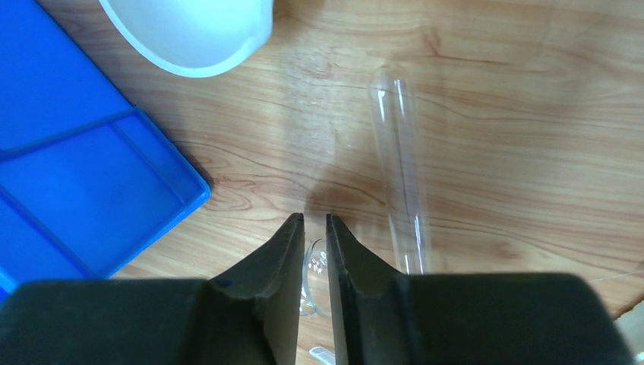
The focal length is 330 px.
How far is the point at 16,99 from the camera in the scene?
119 millimetres

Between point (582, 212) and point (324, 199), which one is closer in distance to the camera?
point (582, 212)

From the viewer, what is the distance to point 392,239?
0.14 meters

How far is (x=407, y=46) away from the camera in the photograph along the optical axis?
10.1 cm

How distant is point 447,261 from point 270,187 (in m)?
0.09

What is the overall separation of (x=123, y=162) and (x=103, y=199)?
0.76 inches

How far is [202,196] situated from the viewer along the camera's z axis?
0.16m

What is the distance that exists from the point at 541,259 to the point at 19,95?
0.21 m

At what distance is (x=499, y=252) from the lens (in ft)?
0.41

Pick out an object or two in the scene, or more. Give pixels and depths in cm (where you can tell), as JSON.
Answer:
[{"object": "blue divided bin", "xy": [75, 191], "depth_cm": 12.1}, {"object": "clear tube", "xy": [399, 175]}, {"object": "round dish", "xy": [190, 34], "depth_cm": 10.9}, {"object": "wooden worktop", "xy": [493, 113], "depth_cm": 10.2}]

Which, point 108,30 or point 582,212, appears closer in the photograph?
point 582,212

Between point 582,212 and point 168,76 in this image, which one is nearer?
point 582,212

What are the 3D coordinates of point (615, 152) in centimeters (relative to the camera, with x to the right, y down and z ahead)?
(8.7, -0.8, 9.5)

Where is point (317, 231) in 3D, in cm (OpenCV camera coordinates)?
(-0.1, 2.4, 15.7)

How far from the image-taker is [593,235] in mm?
110

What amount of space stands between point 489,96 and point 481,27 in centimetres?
2.0

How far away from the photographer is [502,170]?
0.11m

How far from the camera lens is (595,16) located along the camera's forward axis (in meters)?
0.08
